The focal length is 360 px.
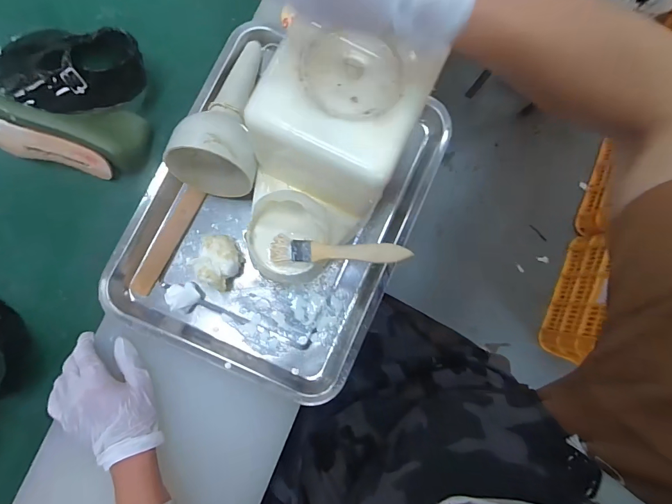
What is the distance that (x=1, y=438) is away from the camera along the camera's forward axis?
0.43m

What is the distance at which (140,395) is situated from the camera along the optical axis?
380 millimetres

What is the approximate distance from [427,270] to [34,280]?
1.08 meters

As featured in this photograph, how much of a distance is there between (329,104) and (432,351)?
0.40m

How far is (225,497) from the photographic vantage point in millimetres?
388

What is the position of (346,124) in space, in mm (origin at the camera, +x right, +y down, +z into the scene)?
(8, -101, 289)

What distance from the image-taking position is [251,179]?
38.3cm

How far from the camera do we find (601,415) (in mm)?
189

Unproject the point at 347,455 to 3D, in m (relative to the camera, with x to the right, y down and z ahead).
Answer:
(0.014, 0.257, 0.458)

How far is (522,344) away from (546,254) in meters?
0.31

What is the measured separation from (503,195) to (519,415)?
1127mm

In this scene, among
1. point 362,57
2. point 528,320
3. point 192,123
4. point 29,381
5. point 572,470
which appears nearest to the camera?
point 572,470

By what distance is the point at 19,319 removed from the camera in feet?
1.51

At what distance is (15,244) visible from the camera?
461mm

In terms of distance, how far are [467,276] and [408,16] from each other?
1132 millimetres

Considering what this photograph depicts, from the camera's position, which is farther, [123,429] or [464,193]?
[464,193]

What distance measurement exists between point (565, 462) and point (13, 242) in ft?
2.01

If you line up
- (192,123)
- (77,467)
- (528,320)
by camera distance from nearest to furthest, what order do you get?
(192,123) → (77,467) → (528,320)

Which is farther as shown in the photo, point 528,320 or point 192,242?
point 528,320

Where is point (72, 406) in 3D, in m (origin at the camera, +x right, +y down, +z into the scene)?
(-0.267, 0.157, 0.367)

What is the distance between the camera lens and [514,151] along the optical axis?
1.18 m

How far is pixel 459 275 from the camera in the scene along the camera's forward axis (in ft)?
4.14
